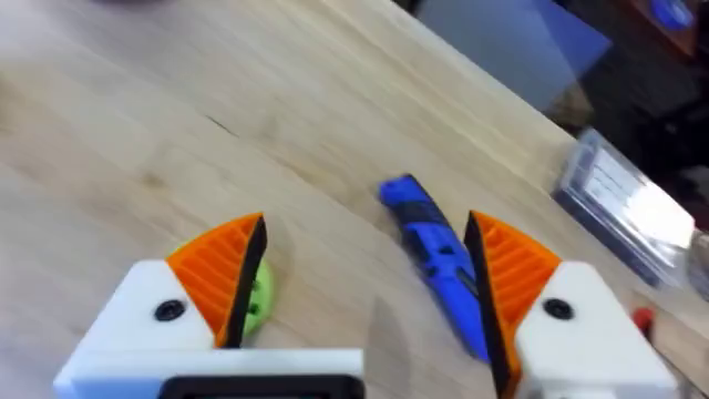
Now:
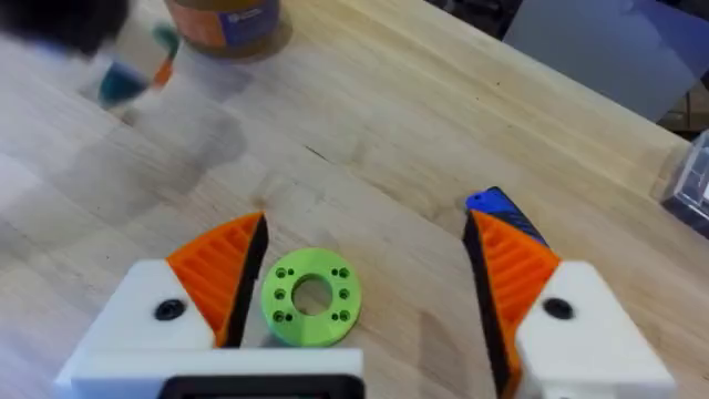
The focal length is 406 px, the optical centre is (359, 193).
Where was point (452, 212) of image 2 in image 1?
[366, 198]
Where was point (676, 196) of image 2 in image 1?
[564, 190]
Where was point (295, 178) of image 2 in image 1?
[195, 154]
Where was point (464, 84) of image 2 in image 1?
[383, 64]
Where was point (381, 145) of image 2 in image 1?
[295, 122]
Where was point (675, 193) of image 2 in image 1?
[563, 186]
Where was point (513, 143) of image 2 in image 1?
[427, 129]
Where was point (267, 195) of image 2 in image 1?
[162, 172]
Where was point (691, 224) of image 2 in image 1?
[573, 214]
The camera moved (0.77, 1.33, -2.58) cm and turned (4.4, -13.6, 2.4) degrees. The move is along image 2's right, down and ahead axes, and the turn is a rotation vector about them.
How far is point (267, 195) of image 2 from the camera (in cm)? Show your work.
Same point in image 1: (162, 172)
Lens distortion: small
Corrected for the turn = (162, 172) rotated by (-4.4, 13.6, -2.4) degrees = (271, 209)
Disparity in y = 209 - 195 = 14 px
Pixels from centre = 209 - 193 = 16 px
Depth = (focal length * move down - pixels from centre * move ahead) / disparity = (406 * 1.33 - 16 * (-2.58)) / 14 = (539.98 - (-41.28)) / 14 = 581.26 / 14 = 41.5 cm
